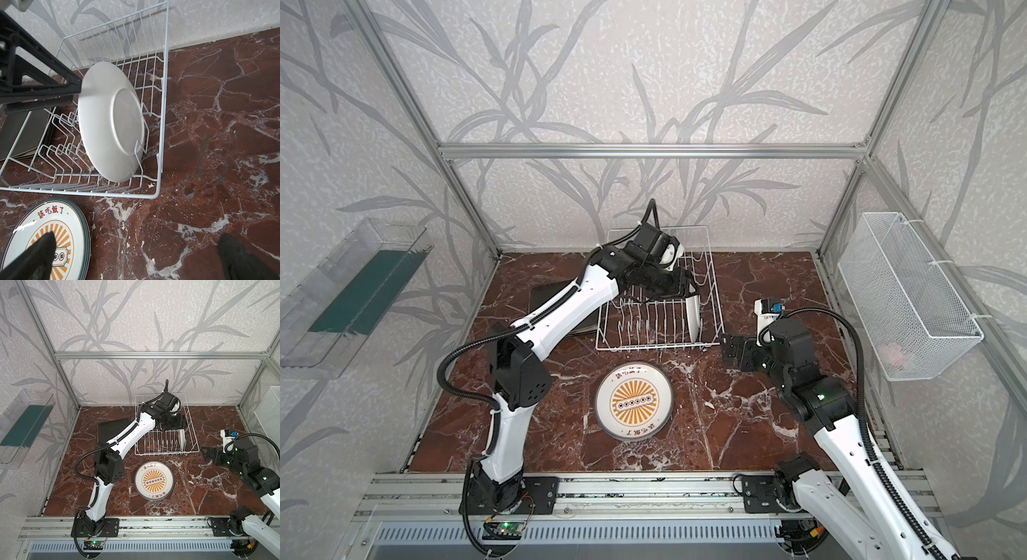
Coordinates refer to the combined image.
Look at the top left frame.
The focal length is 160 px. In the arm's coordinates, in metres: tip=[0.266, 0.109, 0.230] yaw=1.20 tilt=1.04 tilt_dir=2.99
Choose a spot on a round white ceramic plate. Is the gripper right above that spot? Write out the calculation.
Round white ceramic plate: pixel (108, 126)
Where the gripper would land: (179, 246)
Error right in the image ≈ -0.067 m
Error up in the image ≈ 0.149 m
Image right, in the arm's axes = (cos(yaw), sin(yaw)) = (cos(1.20), sin(1.20)) = (0.362, 0.932)
Image up, in the arm's axes = (-sin(yaw), cos(yaw)) = (-0.932, 0.362)
Move = error right · image right + error up · image up = -0.067 · (0.362, 0.932) + 0.149 · (-0.932, 0.362) = (-0.163, -0.009) m
Goal = tip + move = (0.266, 0.109) + (-0.163, -0.009) = (0.103, 0.100) m
Distance to move = √((-0.163)² + (-0.009)²) = 0.163 m
Lined up (within 0.02 m)? 0.163 ≥ 0.02, so no
